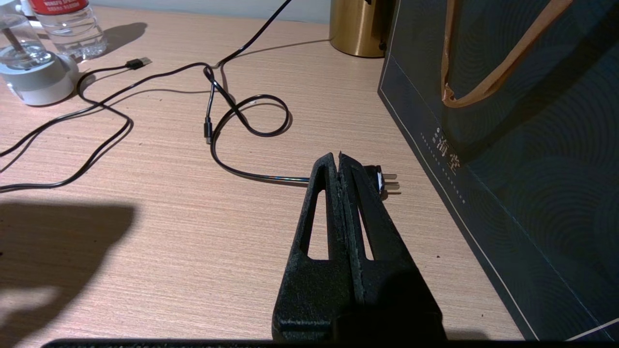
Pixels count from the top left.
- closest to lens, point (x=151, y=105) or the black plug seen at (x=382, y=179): black plug seen at (x=382, y=179)
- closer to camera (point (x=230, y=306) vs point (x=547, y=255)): point (x=547, y=255)
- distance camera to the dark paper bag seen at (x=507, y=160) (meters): 0.211
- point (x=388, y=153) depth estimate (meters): 0.343
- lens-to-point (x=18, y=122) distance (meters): 0.354
